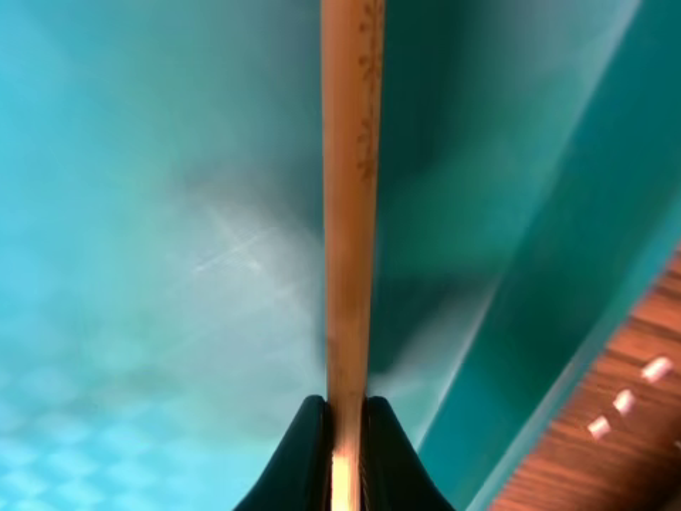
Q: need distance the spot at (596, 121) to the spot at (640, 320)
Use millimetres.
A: ~47 mm
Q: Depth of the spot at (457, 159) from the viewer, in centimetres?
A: It's 7.7 cm away.
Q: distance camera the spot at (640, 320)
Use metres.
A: Approximately 0.093 m.
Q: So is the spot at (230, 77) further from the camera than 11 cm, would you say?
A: no
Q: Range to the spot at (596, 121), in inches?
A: Maybe 2.7 in.
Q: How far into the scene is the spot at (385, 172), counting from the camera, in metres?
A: Roughly 0.079 m from the viewpoint.
